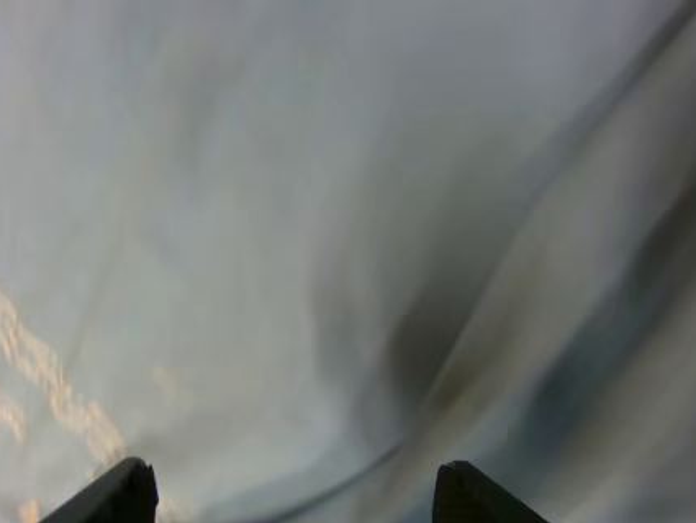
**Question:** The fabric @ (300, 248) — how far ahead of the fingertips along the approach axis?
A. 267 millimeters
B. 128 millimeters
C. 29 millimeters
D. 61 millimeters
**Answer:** D

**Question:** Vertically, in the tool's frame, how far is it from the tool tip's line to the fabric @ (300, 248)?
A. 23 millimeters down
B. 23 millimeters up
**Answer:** B

